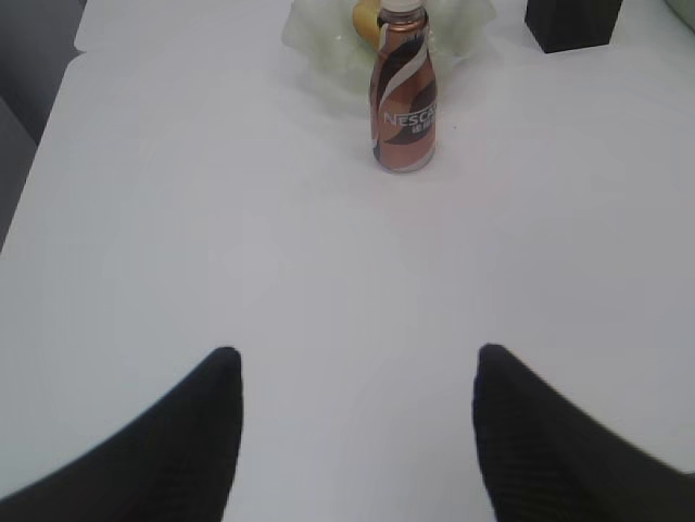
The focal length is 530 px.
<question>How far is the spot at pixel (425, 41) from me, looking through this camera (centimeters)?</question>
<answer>41.1cm from the camera.</answer>
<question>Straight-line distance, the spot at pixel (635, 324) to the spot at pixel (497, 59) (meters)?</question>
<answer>Close to 0.334m.</answer>
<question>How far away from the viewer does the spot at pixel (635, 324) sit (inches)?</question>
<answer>Its depth is about 15.0in.</answer>
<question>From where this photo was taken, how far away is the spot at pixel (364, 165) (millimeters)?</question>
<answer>Around 503mm.</answer>
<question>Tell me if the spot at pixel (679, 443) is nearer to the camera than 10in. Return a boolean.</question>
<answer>false</answer>
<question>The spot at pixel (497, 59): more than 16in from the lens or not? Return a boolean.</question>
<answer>true</answer>
